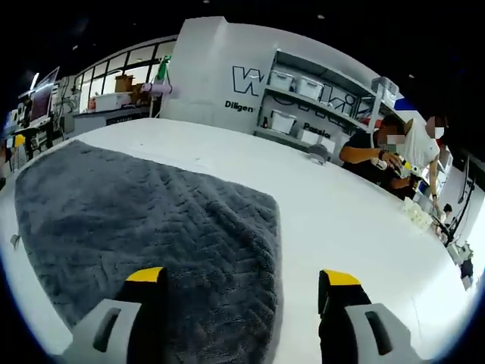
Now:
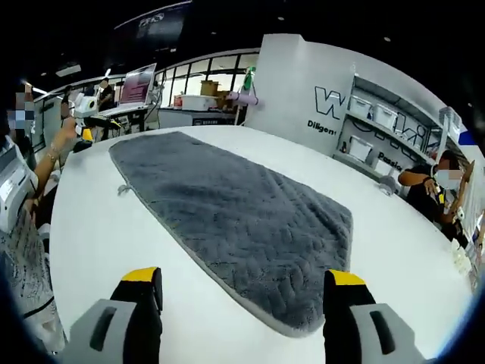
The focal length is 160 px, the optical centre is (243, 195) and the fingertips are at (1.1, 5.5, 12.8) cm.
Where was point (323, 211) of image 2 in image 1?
[227, 213]
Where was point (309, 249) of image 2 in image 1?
[205, 294]
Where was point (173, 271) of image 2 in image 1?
out of view
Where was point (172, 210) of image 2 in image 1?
[40, 264]
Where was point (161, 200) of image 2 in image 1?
[34, 250]
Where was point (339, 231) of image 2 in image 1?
[256, 242]
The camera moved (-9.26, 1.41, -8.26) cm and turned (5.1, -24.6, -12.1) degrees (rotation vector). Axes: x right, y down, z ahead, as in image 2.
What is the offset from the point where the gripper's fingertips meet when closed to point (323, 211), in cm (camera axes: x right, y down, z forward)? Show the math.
Same point in image 1: (227, 213)
Lens distortion: too large to triangulate
Depth by eye ≈ 28.0 cm
Right of the camera ≈ 15.4 cm
Down from the camera ≈ 3.2 cm
Offset = (right, down, depth) - fingertips = (15.4, 3.2, 28.0) - (1.1, 5.5, 12.8) = (14.3, -2.3, 15.2) cm
Is that point where the fingertips would close? no
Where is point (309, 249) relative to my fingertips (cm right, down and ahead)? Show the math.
Same point in image 1: (205, 294)
Lens distortion: too large to triangulate
Depth by eye ≈ 19.5 cm
Right of the camera ≈ 9.0 cm
Down from the camera ≈ 7.4 cm
Offset = (right, down, depth) - fingertips = (9.0, 7.4, 19.5) - (1.1, 5.5, 12.8) = (7.9, 1.9, 6.7) cm
Is that point where the fingertips would close? no
